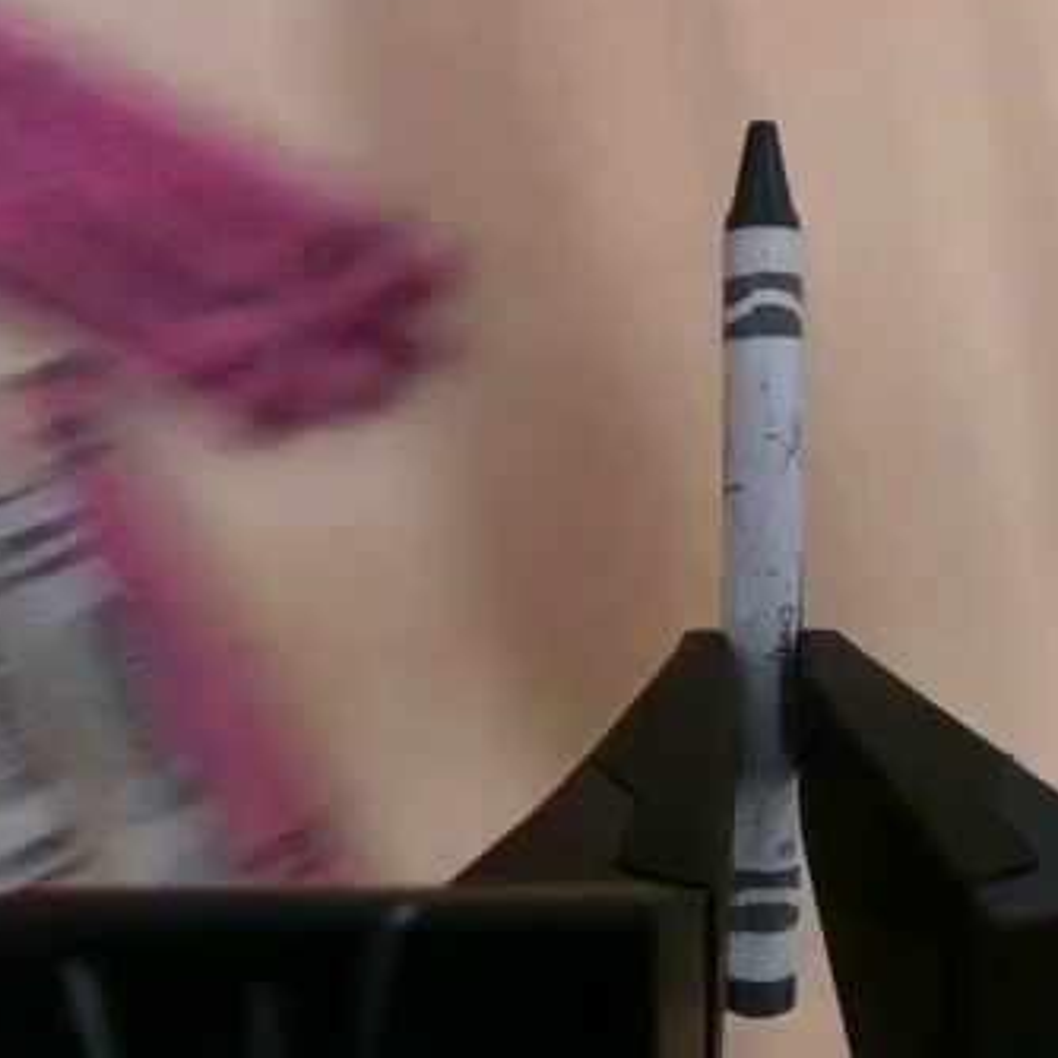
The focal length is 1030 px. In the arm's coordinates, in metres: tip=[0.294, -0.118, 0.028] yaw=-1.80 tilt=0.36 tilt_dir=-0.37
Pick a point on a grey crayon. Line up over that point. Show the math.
Grey crayon: pixel (761, 489)
Spot straight below the gripper: (741, 624)
Gap right in the image ~ -0.003 m
Gap up in the image ~ 0.019 m
Image right, in the arm's axes = (cos(yaw), sin(yaw)) = (cos(-1.80), sin(-1.80)) = (-0.227, -0.974)
Image up, in the arm's axes = (-sin(yaw), cos(yaw)) = (0.974, -0.227)
Move = gap right * image right + gap up * image up = -0.003 * (-0.227, -0.974) + 0.019 * (0.974, -0.227) = (0.019, -0.001) m
Goal = tip + move = (0.294, -0.118) + (0.019, -0.001) = (0.313, -0.119) m
Length of the move = sqrt(0.019**2 + (-0.001)**2) = 0.019 m
Lined up before moving (within 0.02 m)? 0.019 < 0.02, so yes
